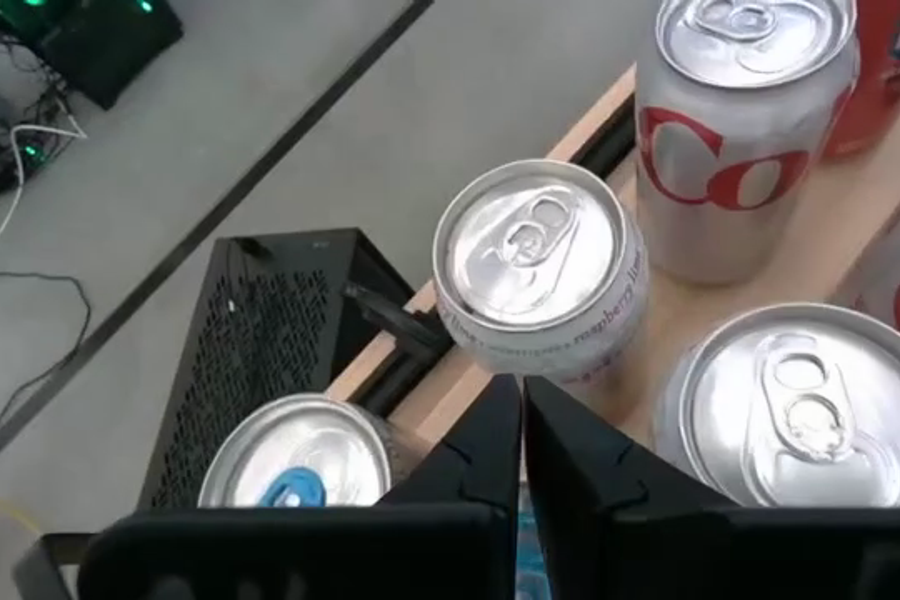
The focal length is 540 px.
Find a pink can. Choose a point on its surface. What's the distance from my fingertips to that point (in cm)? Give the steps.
Where the fingertips would meet: at (518, 400), depth: about 11.0 cm
Pink can: at (539, 265), depth: about 14.6 cm
Ahead = object depth - fingertip depth = 14.6 - 11.0 = 3.6 cm
Right of the fingertips: about 0.9 cm
Down from the fingertips: about -3.0 cm
Straight-line distance = sqrt(ahead^2 + right^2 + down^2) = sqrt(3.6^2 + 0.9^2 + (-3.0)^2) = 4.8 cm
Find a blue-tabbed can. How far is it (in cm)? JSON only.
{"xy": [290, 484], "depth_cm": 12.9}
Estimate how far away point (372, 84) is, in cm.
171.1
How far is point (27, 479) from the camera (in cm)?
144.0
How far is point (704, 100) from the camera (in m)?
0.160
